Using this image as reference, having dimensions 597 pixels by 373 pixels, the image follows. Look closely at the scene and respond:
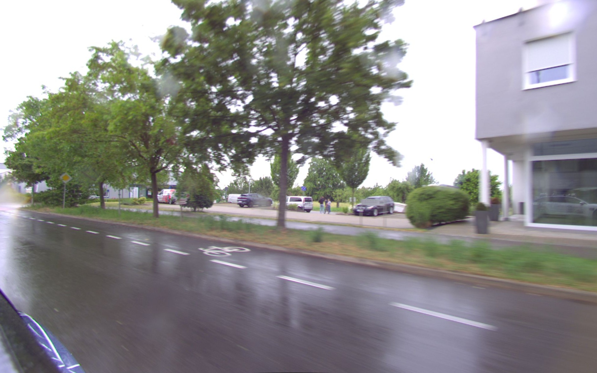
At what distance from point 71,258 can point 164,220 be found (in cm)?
1259

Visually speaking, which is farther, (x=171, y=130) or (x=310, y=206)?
(x=310, y=206)

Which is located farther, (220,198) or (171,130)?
(220,198)

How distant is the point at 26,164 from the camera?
79.3 ft

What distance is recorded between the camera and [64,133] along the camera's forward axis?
43.1 ft

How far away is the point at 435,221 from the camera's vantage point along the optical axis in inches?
517

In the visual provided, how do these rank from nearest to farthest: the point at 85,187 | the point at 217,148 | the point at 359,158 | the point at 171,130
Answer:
the point at 359,158 < the point at 217,148 < the point at 171,130 < the point at 85,187

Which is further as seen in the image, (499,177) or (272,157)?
(499,177)

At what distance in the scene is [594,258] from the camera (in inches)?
233

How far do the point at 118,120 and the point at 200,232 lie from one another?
19.2ft

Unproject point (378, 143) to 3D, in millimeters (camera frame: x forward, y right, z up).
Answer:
(10030, 2742, 1309)

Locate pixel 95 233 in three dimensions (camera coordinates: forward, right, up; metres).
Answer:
(11.28, -7.21, -1.70)

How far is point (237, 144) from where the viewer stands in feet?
38.7

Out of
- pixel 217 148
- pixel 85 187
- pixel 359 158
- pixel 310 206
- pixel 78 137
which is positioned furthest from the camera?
pixel 310 206

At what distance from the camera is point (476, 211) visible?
10.1 metres

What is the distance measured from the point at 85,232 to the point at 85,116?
14.0ft

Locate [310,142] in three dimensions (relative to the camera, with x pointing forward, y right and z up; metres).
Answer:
(11.15, 0.60, 1.49)

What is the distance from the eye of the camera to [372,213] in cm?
2370

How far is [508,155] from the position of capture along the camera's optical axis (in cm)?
1425

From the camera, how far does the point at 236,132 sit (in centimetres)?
1159

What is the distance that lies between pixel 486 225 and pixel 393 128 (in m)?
5.94

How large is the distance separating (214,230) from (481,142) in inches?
378

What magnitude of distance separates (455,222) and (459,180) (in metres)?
33.3
